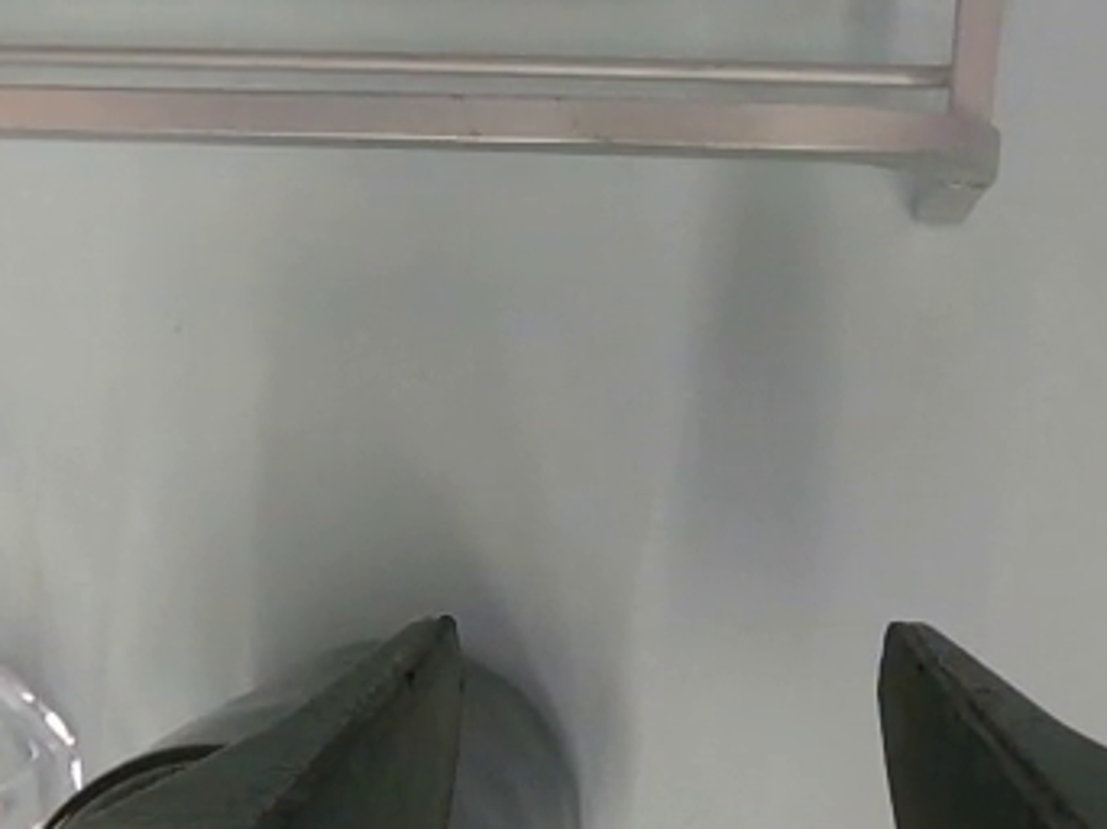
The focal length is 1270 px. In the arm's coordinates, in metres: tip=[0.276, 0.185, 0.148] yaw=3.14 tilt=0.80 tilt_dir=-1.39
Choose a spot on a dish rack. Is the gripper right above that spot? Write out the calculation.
Dish rack: pixel (917, 118)
Spot straight below the gripper: (783, 515)
Gap right in the image ≈ 0.028 m
Gap up in the image ≈ 0.067 m
Image right, in the arm's axes = (cos(yaw), sin(yaw)) = (cos(3.14), sin(3.14)) = (-1.000, 0.002)
Image up, in the arm's axes = (-sin(yaw), cos(yaw)) = (-0.002, -1.000)
Move = gap right · image right + gap up · image up = 0.028 · (-1.000, 0.002) + 0.067 · (-0.002, -1.000) = (-0.028, -0.067) m
Target = tip + move = (0.276, 0.185) + (-0.028, -0.067) = (0.248, 0.118) m
Distance to move = √((-0.028)² + (-0.067)²) = 0.073 m
Lined up (within 0.02 m)? 0.073 ≥ 0.02, so no
